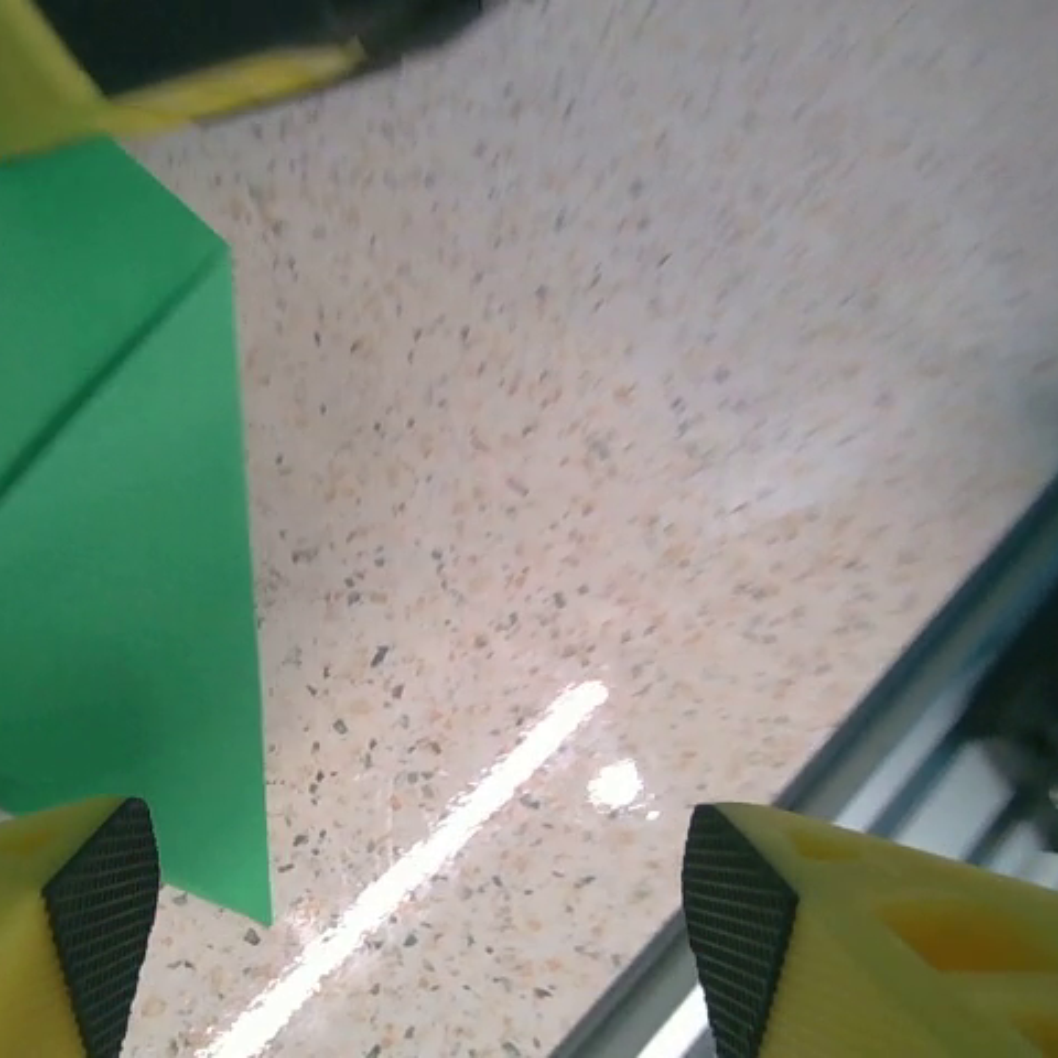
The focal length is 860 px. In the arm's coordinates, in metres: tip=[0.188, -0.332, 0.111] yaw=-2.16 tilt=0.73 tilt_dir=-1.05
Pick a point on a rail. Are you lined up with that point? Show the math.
Rail: at (937, 728)
Going straight down, the gripper lands at: (268, 767)
Gap right in the picture: about 0.199 m
Gap up in the picture: about 0.003 m
Picture right, in the arm's axes = (cos(yaw), sin(yaw)) = (cos(-2.16), sin(-2.16)) = (-0.556, -0.831)
Picture up, in the arm's axes = (-sin(yaw), cos(yaw)) = (0.831, -0.556)
Move = gap right * picture right + gap up * picture up = 0.199 * (-0.556, -0.831) + 0.003 * (0.831, -0.556) = (-0.108, -0.167) m
New position = tip + move = (0.188, -0.332) + (-0.108, -0.167) = (0.080, -0.499) m
Length of the move = sqrt((-0.108)^2 + (-0.167)^2) = 0.199 m
Lined up (within 0.02 m)? 0.199 >= 0.02, so no
